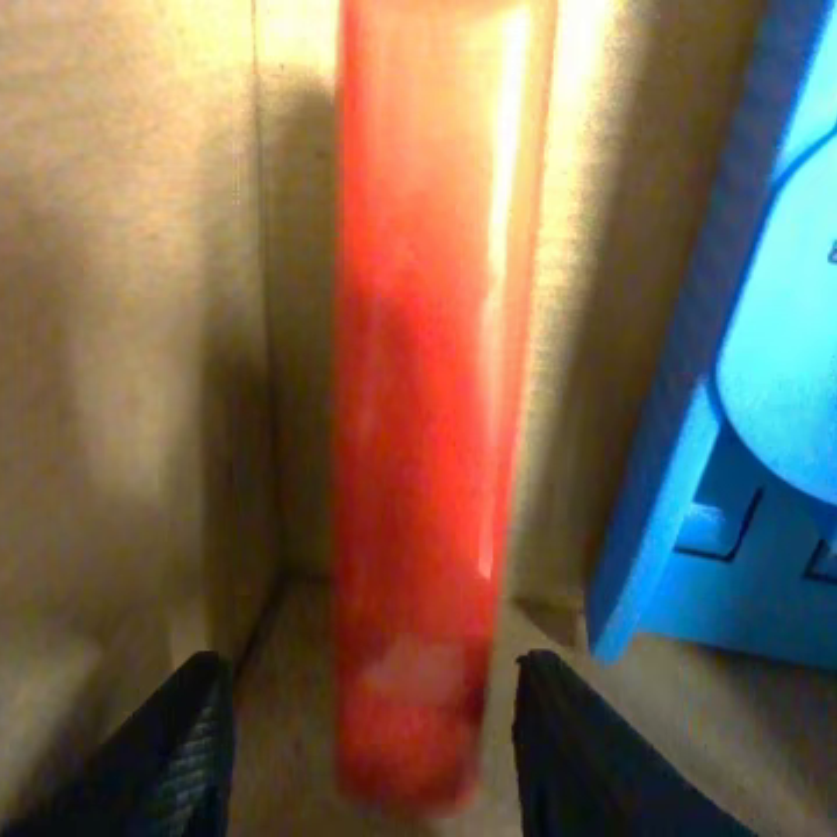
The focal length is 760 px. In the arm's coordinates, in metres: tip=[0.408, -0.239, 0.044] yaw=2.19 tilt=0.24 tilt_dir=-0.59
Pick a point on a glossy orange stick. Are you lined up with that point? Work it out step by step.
Glossy orange stick: at (445, 59)
Spot straight below the gripper: (374, 687)
Offset right in the picture ≈ 0.004 m
Offset up in the picture ≈ 0.072 m
Picture right, in the arm's axes = (cos(yaw), sin(yaw)) = (cos(2.19), sin(2.19)) = (-0.580, 0.814)
Picture up, in the arm's axes = (-sin(yaw), cos(yaw)) = (-0.814, -0.580)
Move = offset right × picture right + offset up × picture up = 0.004 × (-0.580, 0.814) + 0.072 × (-0.814, -0.580) = (-0.061, -0.039) m
Goal = tip + move = (0.408, -0.239) + (-0.061, -0.039) = (0.347, -0.278) m
Distance to move = √((-0.061)² + (-0.039)²) = 0.072 m
Lined up (within 0.02 m)? 0.072 ≥ 0.02, so no
